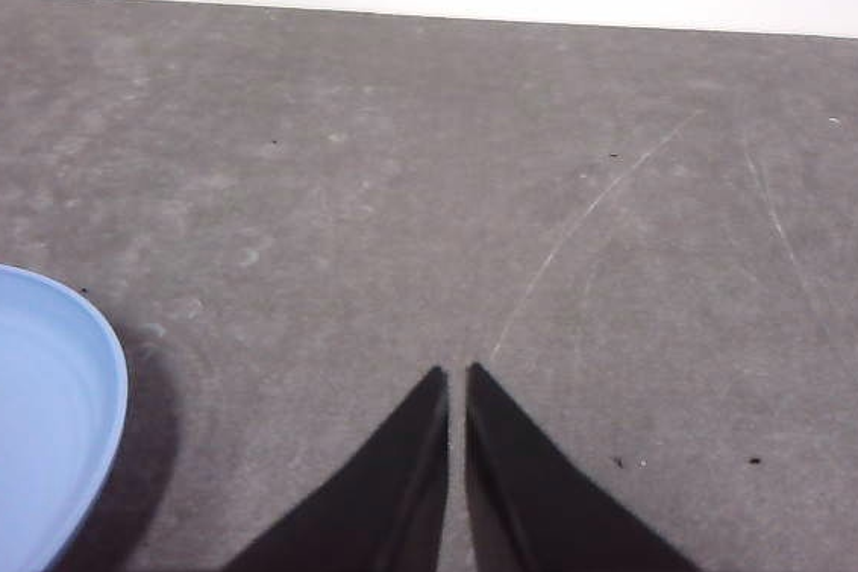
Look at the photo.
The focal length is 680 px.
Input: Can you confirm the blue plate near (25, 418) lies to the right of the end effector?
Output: No
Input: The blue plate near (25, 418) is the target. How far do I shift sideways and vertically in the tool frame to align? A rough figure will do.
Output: Move the gripper 16 cm to the left and 8 cm down.
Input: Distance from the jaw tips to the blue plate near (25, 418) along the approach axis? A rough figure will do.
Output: Looks like 10 cm.
